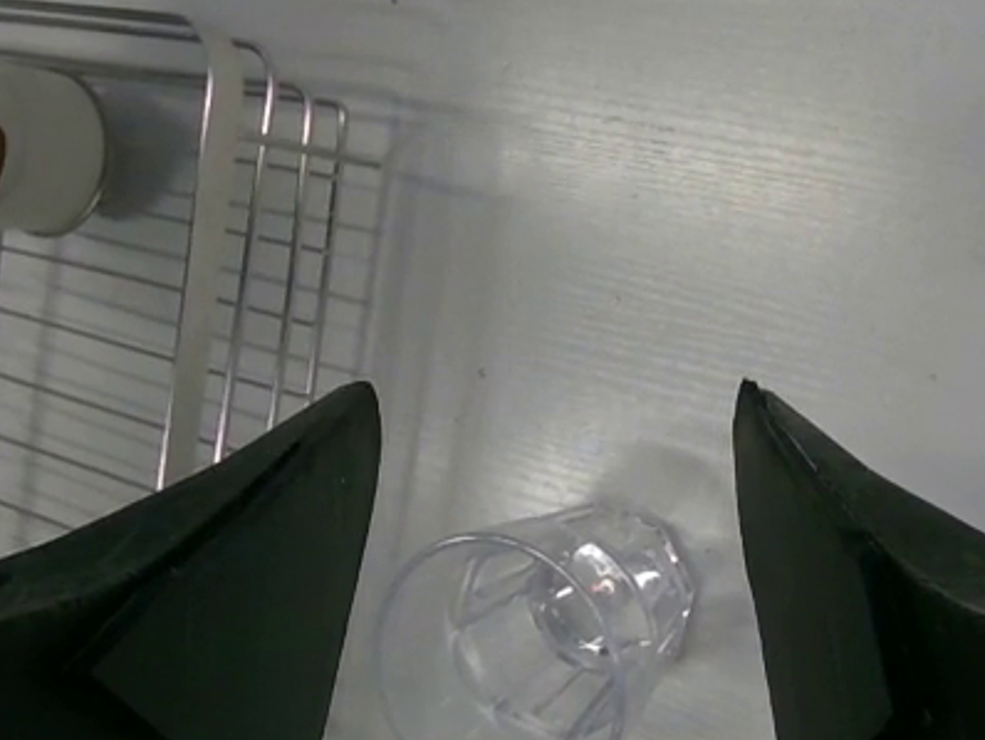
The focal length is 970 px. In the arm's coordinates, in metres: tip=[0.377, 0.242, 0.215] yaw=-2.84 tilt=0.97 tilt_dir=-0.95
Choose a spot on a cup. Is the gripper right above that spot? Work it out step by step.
Cup: pixel (530, 634)
Going straight down, the gripper lands at: (827, 358)
Offset right in the picture: about -0.112 m
Offset up in the picture: about -0.108 m
Picture right, in the arm's axes = (cos(yaw), sin(yaw)) = (cos(-2.84), sin(-2.84)) = (-0.955, -0.297)
Picture up, in the arm's axes = (-sin(yaw), cos(yaw)) = (0.297, -0.955)
Move = offset right * picture right + offset up * picture up = -0.112 * (-0.955, -0.297) + (-0.108) * (0.297, -0.955) = (0.075, 0.136) m
Target = tip + move = (0.377, 0.242) + (0.075, 0.136) = (0.452, 0.378) m
Length of the move = sqrt(0.075^2 + 0.136^2) = 0.155 m
Lined up (within 0.02 m)? 0.155 >= 0.02, so no
